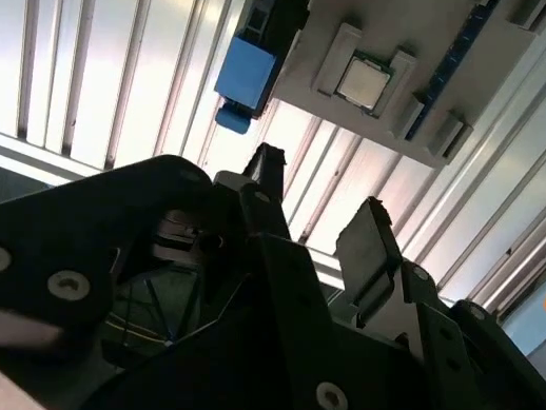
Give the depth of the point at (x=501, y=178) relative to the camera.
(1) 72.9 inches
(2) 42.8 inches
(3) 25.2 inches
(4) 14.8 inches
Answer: (4)
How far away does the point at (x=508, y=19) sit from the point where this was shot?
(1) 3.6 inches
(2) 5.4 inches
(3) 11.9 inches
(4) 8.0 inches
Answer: (3)
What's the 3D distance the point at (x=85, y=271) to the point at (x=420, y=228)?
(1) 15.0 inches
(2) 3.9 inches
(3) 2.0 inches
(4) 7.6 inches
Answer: (1)
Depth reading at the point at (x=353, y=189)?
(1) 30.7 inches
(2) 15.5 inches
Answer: (2)
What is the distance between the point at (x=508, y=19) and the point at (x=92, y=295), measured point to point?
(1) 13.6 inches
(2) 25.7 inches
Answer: (1)
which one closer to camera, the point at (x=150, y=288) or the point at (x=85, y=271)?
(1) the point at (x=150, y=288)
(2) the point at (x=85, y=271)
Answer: (2)
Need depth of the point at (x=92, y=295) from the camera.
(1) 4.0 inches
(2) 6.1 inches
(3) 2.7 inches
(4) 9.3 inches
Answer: (3)
